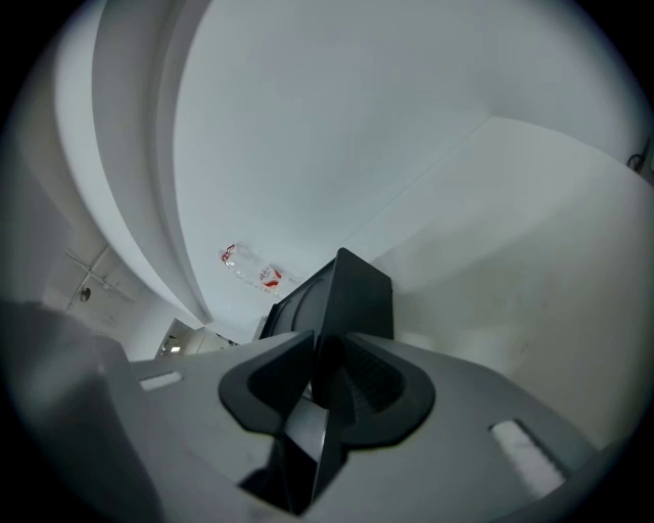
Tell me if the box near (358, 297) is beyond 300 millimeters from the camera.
No
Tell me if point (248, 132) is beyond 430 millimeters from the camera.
No
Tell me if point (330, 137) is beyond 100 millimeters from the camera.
Yes
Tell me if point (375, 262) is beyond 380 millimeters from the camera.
No
